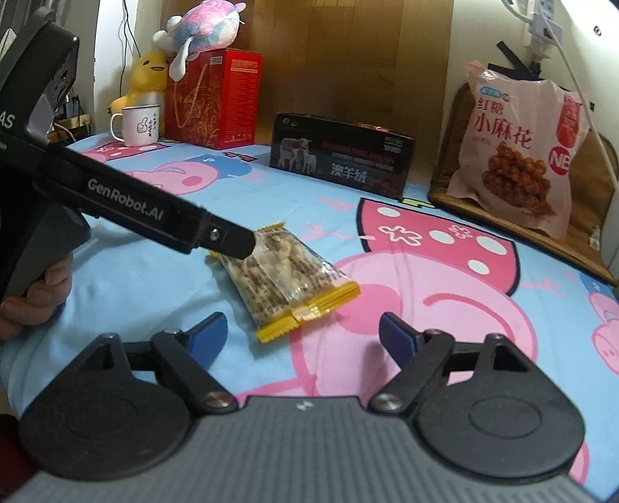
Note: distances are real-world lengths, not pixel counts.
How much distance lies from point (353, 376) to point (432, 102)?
1.544ft

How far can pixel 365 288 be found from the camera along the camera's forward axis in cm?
19.4

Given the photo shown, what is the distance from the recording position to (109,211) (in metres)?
0.100

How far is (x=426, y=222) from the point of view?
1.002 ft

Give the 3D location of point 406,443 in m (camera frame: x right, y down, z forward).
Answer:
(0.020, 0.036, 0.042)

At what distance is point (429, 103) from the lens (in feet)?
1.385

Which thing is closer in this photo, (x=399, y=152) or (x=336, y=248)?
(x=336, y=248)

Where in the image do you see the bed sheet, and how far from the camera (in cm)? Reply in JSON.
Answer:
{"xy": [147, 279], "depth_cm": 18.3}

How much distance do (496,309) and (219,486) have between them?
0.221m

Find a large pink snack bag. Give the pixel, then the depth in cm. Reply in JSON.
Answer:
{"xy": [518, 151], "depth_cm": 31.0}

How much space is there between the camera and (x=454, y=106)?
1.347ft

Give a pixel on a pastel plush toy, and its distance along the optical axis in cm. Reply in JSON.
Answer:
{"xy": [204, 23], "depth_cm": 40.8}

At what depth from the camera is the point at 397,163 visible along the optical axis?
0.347 metres

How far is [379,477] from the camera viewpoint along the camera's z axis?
3.5 cm

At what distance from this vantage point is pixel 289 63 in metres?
0.498

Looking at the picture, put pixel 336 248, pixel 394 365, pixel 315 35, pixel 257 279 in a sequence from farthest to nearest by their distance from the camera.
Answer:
1. pixel 315 35
2. pixel 336 248
3. pixel 257 279
4. pixel 394 365

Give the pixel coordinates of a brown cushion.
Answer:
[588, 216]

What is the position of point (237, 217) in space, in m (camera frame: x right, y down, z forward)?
(-0.061, -0.029, 0.268)

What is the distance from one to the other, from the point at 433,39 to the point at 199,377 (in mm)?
539

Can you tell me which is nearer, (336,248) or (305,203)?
(336,248)
